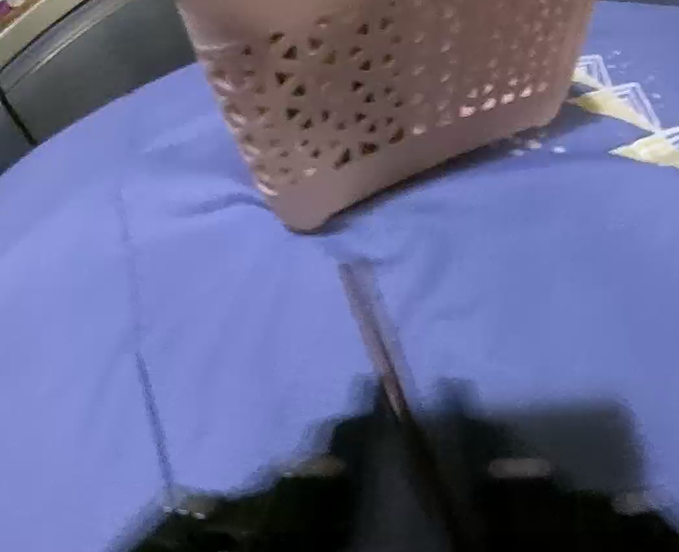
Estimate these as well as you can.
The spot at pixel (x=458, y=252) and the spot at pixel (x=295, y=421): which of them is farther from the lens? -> spot at pixel (x=458, y=252)
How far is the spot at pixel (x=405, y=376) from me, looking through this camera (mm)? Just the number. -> 129
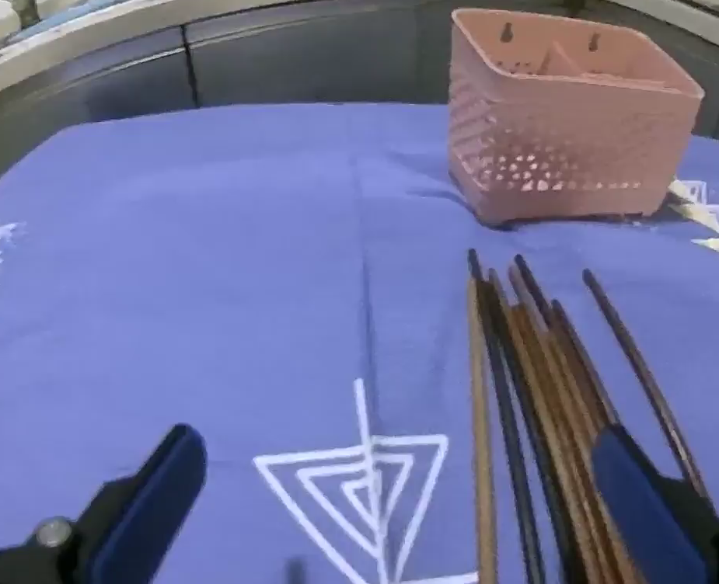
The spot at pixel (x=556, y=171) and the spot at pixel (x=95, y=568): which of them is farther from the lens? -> spot at pixel (x=556, y=171)
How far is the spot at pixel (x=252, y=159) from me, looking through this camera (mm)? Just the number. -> 371
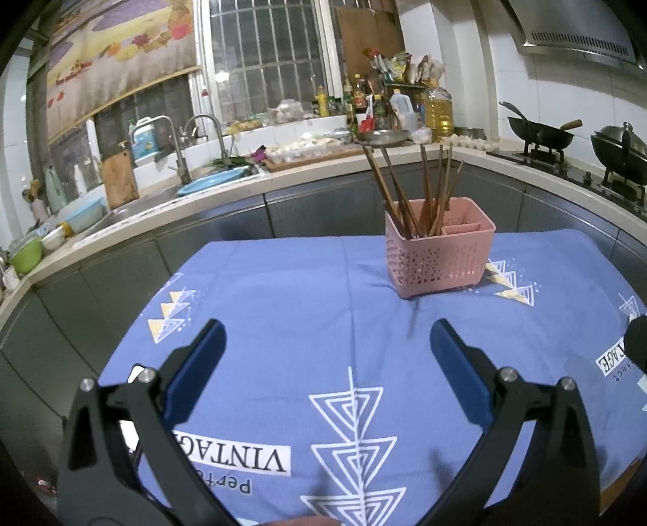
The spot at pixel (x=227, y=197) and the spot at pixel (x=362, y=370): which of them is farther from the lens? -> spot at pixel (x=227, y=197)
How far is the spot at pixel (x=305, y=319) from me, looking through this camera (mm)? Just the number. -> 355
